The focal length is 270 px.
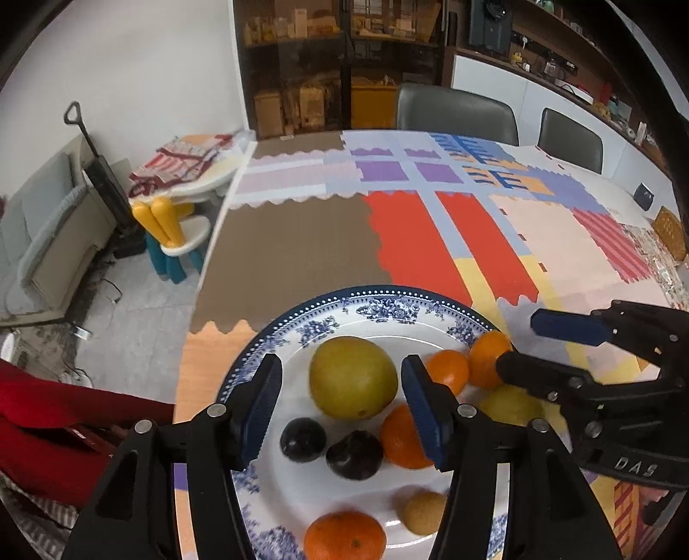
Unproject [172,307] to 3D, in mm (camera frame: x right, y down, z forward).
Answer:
(-809, 68, 1079)

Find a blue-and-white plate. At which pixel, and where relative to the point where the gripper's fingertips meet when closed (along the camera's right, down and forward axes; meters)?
(387, 306), offset (0.033, -0.025, 0.057)

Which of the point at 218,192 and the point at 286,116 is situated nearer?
the point at 218,192

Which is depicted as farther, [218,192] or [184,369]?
[218,192]

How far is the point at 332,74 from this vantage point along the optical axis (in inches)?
33.62

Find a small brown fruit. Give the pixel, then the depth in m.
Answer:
[424,512], 0.094 m

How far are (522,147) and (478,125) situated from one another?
143 mm

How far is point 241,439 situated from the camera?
6.7cm

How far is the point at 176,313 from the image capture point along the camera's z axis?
1.059 m

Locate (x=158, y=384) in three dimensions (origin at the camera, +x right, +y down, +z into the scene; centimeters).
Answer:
(-74.6, 37.4, 84.3)

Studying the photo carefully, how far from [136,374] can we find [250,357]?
113.3cm

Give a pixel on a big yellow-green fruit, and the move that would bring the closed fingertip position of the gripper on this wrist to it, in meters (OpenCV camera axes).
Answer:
[352, 378], offset (0.006, 0.006, -0.008)

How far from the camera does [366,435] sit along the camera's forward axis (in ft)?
0.400

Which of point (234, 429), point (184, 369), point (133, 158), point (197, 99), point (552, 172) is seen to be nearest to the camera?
point (234, 429)

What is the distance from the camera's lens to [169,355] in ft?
3.053

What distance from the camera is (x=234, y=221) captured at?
10.83 inches

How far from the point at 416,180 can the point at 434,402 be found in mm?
316

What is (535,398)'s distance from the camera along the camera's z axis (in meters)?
0.107

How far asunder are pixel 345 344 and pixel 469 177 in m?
0.350

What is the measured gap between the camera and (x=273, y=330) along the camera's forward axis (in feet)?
0.568
